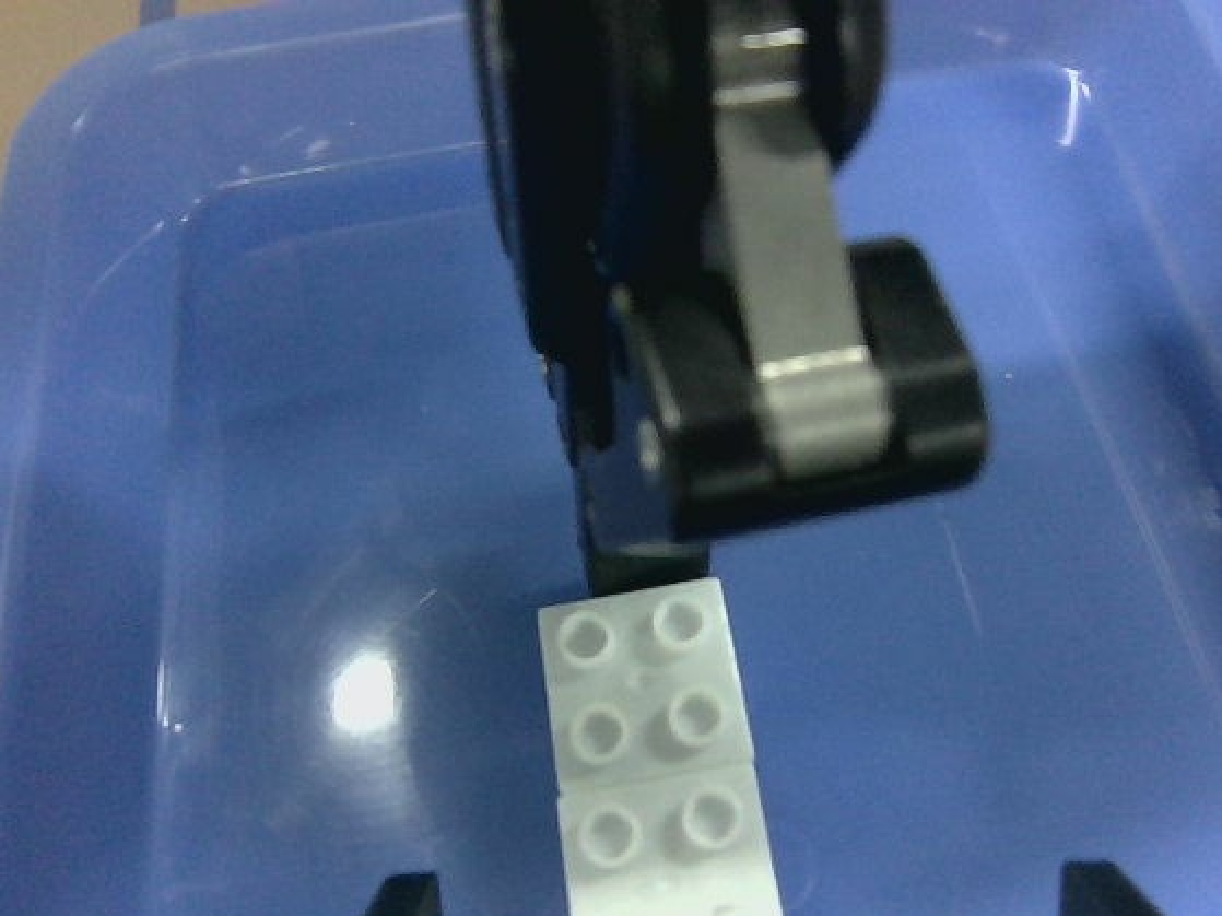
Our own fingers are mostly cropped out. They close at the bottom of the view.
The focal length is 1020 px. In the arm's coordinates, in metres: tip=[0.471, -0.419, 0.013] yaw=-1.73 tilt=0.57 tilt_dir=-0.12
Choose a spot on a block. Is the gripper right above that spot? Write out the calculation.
Block: pixel (667, 858)
Spot straight below the gripper: (743, 890)
Offset right in the image ≈ -0.012 m
Offset up in the image ≈ 0.004 m
Image right, in the arm's axes = (cos(yaw), sin(yaw)) = (cos(-1.73), sin(-1.73)) = (-0.159, -0.987)
Image up, in the arm's axes = (-sin(yaw), cos(yaw)) = (0.987, -0.159)
Move = offset right × image right + offset up × image up = -0.012 × (-0.159, -0.987) + 0.004 × (0.987, -0.159) = (0.006, 0.011) m
Target = tip + move = (0.471, -0.419) + (0.006, 0.011) = (0.477, -0.408) m
Length of the move = √(0.006² + 0.011²) = 0.013 m
Lined up (within 0.02 m)? 0.013 < 0.02, so yes
